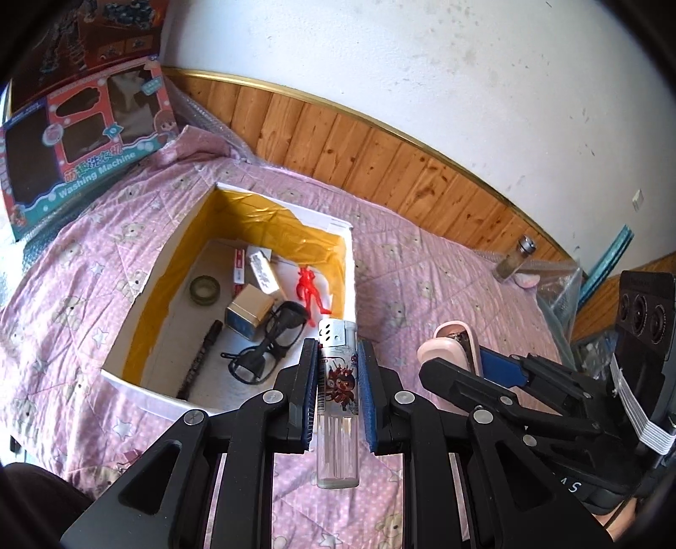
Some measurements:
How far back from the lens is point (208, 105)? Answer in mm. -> Somewhere near 544 mm.
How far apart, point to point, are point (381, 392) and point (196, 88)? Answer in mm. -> About 815 mm apart.
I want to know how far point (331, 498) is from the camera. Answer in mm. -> Approximately 232 mm.
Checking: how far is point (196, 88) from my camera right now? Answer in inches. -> 19.8 in, roughly.
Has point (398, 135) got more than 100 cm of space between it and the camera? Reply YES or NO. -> NO.
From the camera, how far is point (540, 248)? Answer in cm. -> Its depth is about 77.9 cm.
